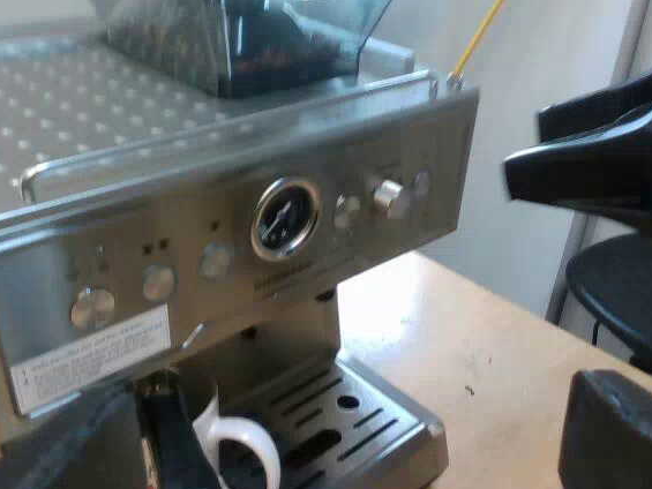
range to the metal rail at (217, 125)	13.0 in
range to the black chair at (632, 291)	46.4 in
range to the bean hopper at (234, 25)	13.8 in
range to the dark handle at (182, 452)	12.4 in
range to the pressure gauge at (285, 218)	13.6 in
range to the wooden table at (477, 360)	27.5 in
